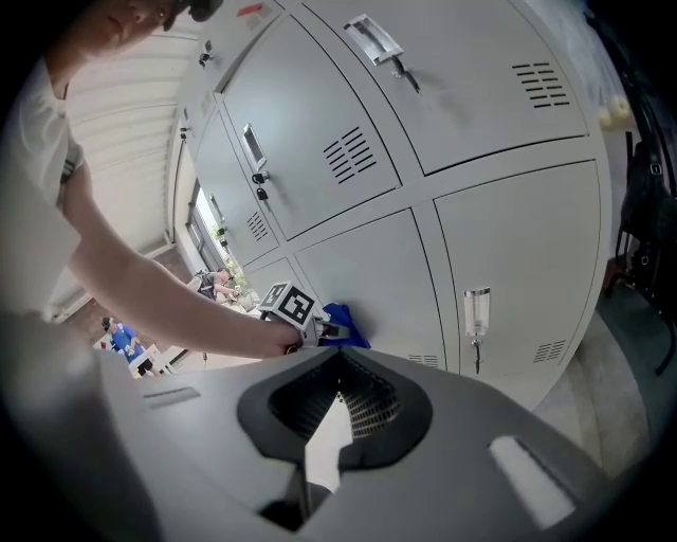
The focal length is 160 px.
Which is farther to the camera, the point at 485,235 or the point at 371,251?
the point at 371,251

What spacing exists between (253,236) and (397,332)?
43.8cm

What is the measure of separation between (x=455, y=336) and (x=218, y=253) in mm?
3528

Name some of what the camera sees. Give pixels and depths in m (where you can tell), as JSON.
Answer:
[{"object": "lockers", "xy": [509, 244]}, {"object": "cloth", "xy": [346, 323], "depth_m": 0.349}]

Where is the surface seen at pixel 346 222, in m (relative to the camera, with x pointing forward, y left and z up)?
(0.257, -0.010, 0.077)

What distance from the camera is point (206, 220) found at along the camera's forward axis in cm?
235.9

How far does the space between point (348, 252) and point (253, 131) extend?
325mm

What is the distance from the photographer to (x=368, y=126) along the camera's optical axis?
0.17m

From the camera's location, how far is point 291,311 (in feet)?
0.83

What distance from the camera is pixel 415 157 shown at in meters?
0.17

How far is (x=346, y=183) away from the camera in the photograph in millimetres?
225

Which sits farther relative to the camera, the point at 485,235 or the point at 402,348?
the point at 402,348

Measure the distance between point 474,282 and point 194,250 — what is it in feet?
15.76

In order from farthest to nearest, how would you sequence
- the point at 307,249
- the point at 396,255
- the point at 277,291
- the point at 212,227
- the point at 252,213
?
the point at 212,227 > the point at 252,213 > the point at 307,249 > the point at 277,291 > the point at 396,255

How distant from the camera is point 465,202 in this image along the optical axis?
0.16m

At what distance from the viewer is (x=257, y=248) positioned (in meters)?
0.42

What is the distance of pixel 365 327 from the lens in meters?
0.36

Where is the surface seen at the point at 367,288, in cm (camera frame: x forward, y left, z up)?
(30.1, -5.2, -3.7)
